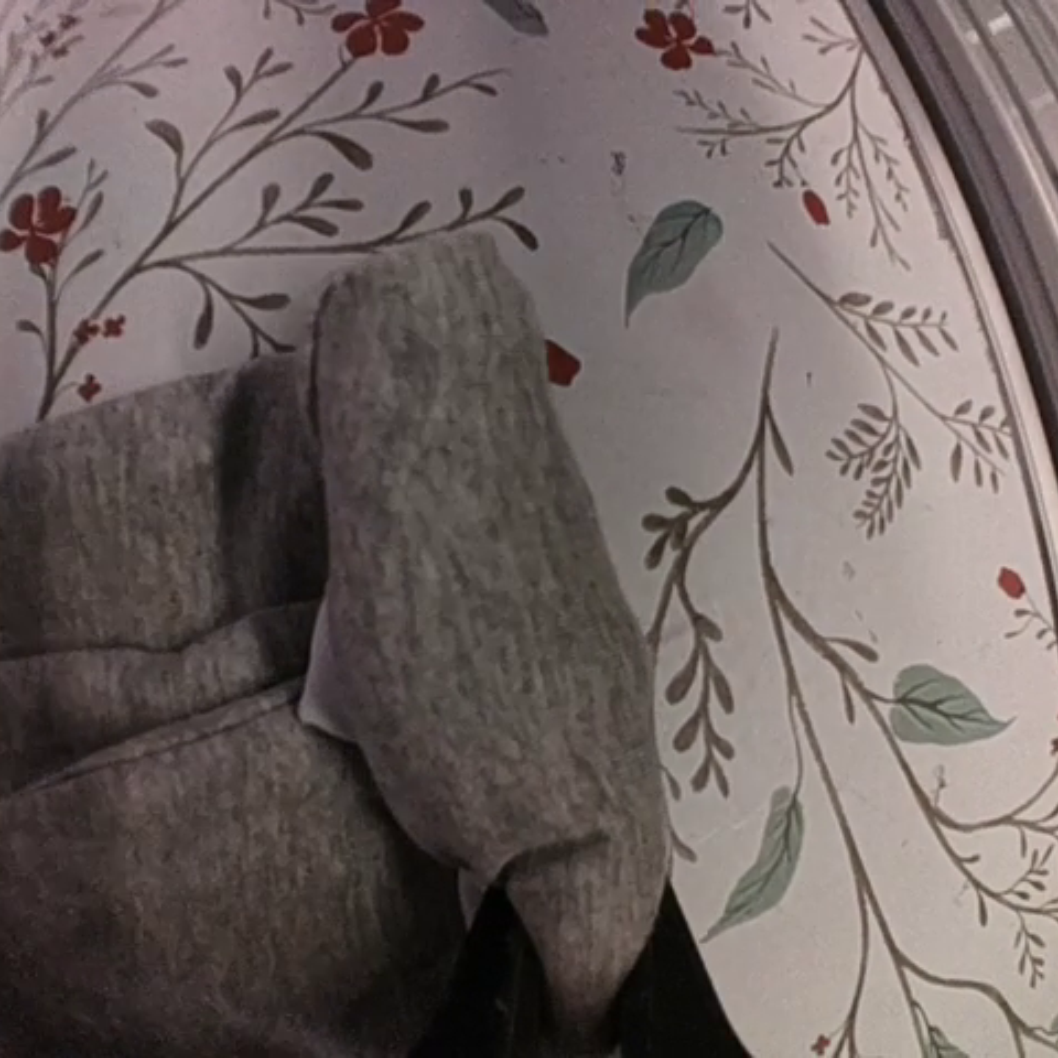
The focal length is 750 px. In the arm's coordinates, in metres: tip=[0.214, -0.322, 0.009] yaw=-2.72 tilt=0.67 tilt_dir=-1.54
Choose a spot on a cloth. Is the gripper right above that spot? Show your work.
Cloth: at (142, 662)
Spot straight below the gripper: (558, 875)
Gap right in the image ≈ -0.058 m
Gap up in the image ≈ 0.032 m
Image right, in the arm's axes = (cos(yaw), sin(yaw)) = (cos(-2.72), sin(-2.72)) = (-0.912, -0.409)
Image up, in the arm's axes = (-sin(yaw), cos(yaw)) = (0.409, -0.912)
Move = gap right · image right + gap up · image up = -0.058 · (-0.912, -0.409) + 0.032 · (0.409, -0.912) = (0.066, -0.005) m
Target = tip + move = (0.214, -0.322) + (0.066, -0.005) = (0.280, -0.327) m
Length of the move = √(0.066² + (-0.005)²) = 0.066 m
Lined up (within 0.02 m)? 0.066 ≥ 0.02, so no
